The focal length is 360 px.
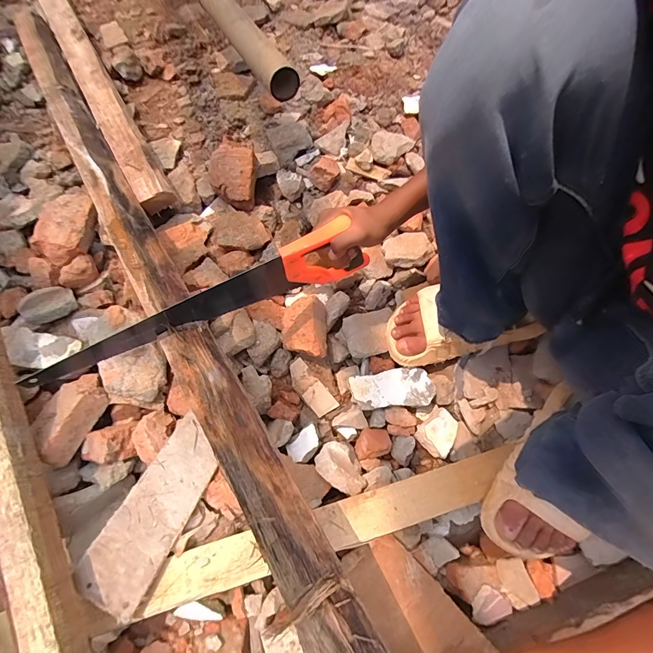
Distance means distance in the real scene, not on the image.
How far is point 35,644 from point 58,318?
0.44m

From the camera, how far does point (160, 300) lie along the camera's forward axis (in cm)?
48.8

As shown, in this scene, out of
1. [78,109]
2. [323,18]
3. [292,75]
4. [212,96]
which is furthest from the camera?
[323,18]

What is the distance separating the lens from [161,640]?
47.9 cm

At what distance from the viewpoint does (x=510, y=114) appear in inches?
9.16

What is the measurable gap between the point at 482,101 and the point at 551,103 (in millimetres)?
39

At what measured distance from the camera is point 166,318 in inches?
17.66

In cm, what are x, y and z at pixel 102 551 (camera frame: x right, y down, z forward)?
(-27.6, 27.7, 44.6)

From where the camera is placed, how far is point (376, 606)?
0.45 m

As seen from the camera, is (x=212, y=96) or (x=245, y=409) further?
(x=212, y=96)

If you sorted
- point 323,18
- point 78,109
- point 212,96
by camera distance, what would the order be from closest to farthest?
point 78,109, point 212,96, point 323,18

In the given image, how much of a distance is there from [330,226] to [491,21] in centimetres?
26.3

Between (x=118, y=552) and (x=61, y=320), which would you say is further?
(x=61, y=320)

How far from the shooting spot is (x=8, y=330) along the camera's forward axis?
568 mm

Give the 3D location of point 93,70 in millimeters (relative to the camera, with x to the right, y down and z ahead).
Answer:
(-462, -510, 721)

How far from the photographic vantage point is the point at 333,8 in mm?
937

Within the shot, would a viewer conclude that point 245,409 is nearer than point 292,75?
Yes

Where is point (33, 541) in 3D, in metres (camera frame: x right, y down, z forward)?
(-0.320, 0.235, 0.396)

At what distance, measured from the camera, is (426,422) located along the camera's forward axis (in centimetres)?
59.5

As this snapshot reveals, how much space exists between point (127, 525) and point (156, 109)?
0.79 meters

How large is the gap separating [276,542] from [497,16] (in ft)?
1.48

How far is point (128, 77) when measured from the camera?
31.18 inches

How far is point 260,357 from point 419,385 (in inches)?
10.49
